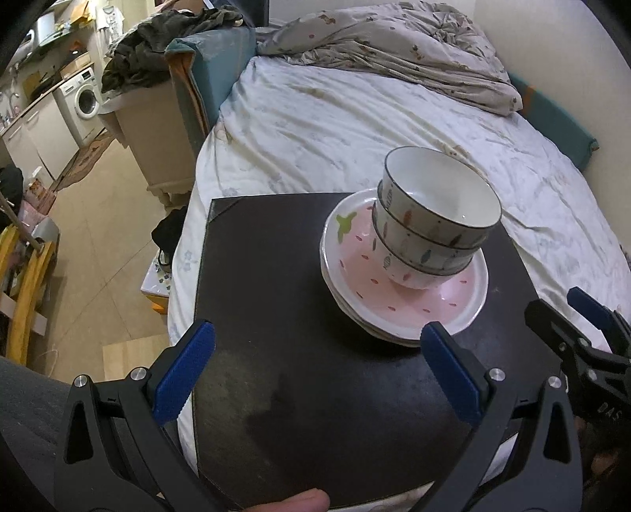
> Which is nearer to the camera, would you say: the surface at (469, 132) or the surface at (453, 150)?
The surface at (453, 150).
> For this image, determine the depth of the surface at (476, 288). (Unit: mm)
226 mm.
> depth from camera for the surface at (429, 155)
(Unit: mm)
209 mm.
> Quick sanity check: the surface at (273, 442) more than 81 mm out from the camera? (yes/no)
Yes.
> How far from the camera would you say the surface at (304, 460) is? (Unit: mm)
162 mm.
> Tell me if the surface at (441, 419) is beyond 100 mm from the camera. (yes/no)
Yes.
